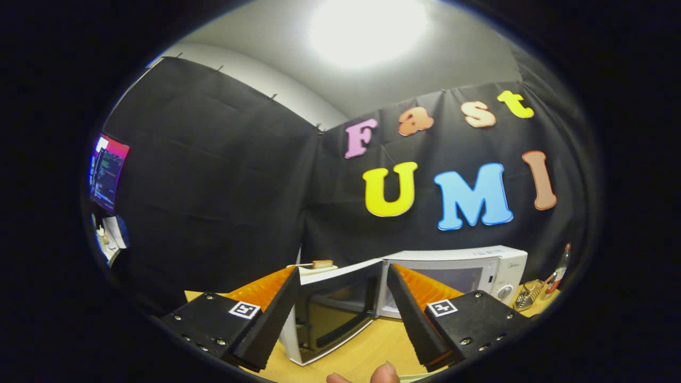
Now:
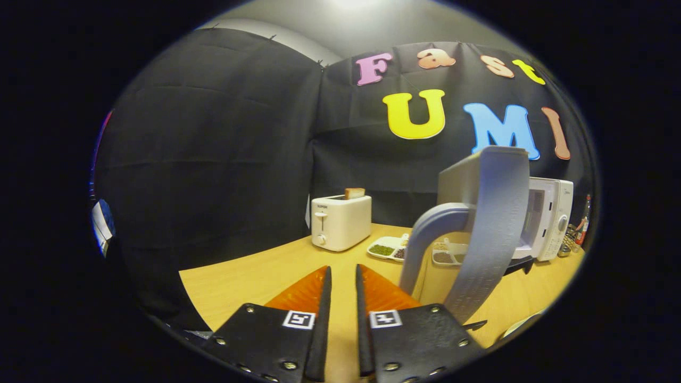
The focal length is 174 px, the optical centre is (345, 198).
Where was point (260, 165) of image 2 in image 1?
[257, 229]
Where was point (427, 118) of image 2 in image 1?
[398, 195]
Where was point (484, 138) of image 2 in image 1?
[451, 210]
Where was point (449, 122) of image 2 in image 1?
[420, 196]
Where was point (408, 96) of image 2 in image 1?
[385, 171]
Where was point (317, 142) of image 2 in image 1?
[309, 212]
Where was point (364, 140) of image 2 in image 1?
[345, 214]
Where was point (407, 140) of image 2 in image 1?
[380, 217]
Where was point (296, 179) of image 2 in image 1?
[286, 243]
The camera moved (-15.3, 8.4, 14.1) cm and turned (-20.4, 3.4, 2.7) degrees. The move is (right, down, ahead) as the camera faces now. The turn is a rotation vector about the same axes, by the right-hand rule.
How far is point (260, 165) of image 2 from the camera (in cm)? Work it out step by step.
Same point in image 1: (257, 229)
Lens distortion: too large to triangulate
Estimated depth ~ 70.9 cm
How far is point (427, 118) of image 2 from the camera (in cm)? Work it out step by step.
Same point in image 1: (398, 195)
Lens distortion: too large to triangulate
Estimated depth ~ 63.8 cm
